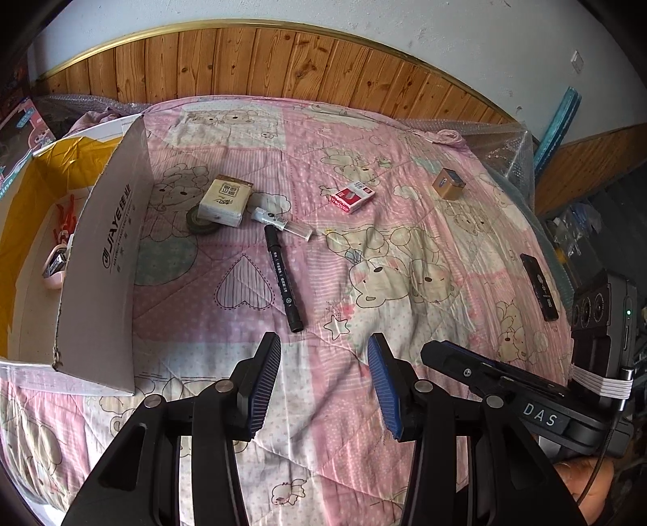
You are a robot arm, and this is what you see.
Subtracting the depth of the box at (109, 259) from that of the surface at (395, 462) gives 3.2 cm.
Of the two, the surface at (504, 208) and the surface at (300, 339), the farther is the surface at (504, 208).
The estimated depth of the surface at (389, 432) from the camera is 20.9 cm.
A string stretched from the box at (109, 259) to the surface at (395, 462) would measure 33.6 cm.
From the camera, the surface at (265, 152) is more distant than the surface at (347, 238) by 6.2 cm.
The segment joining the surface at (300, 339) and the surface at (504, 208) has a length of 66.1 cm.
The camera is separated from the surface at (398, 96) by 54.9 cm.
